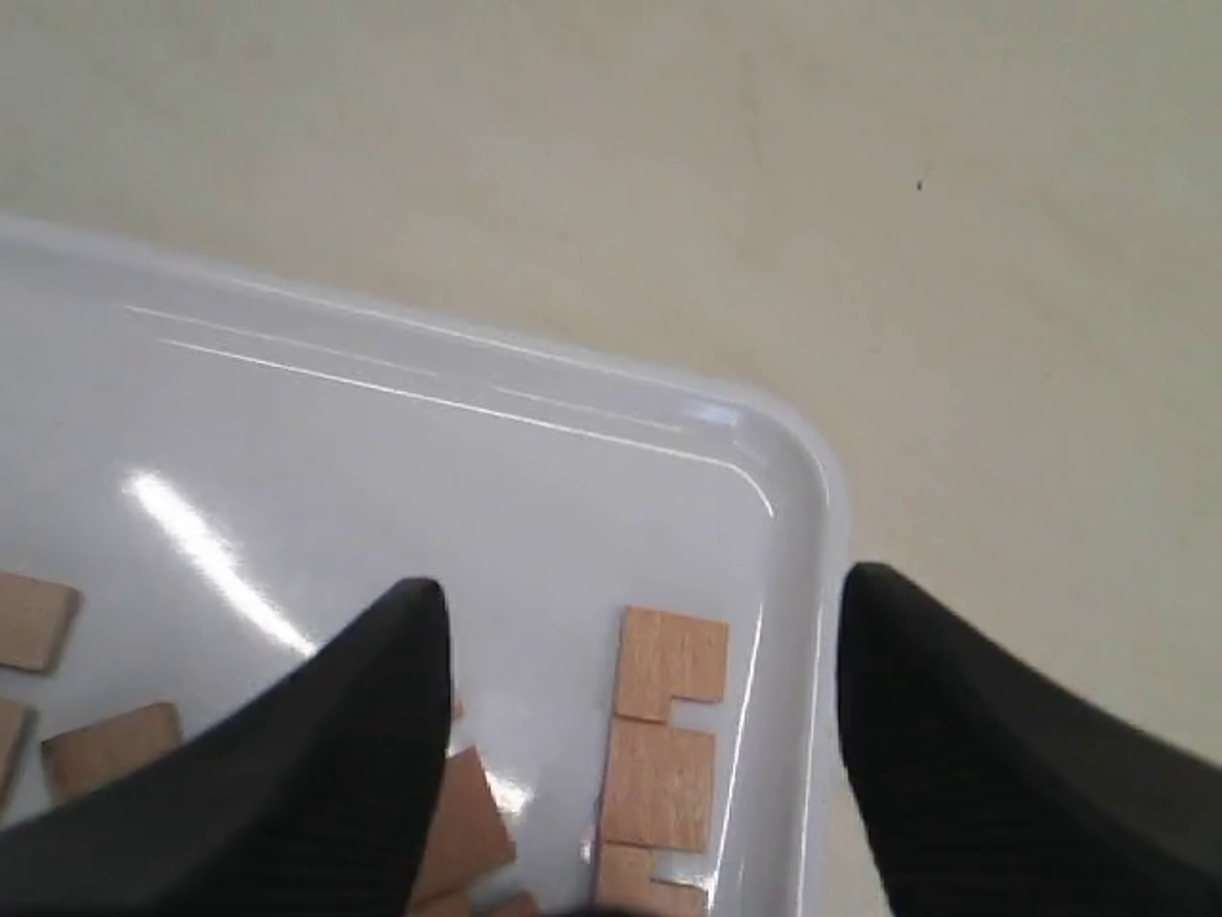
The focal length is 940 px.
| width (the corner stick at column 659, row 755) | 2.6 centimetres |
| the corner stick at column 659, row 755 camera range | 21.9 centimetres |
